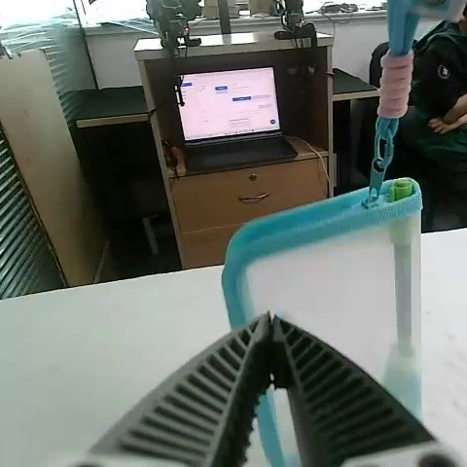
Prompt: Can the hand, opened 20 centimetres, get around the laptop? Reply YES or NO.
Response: NO

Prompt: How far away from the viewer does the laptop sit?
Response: 145 centimetres

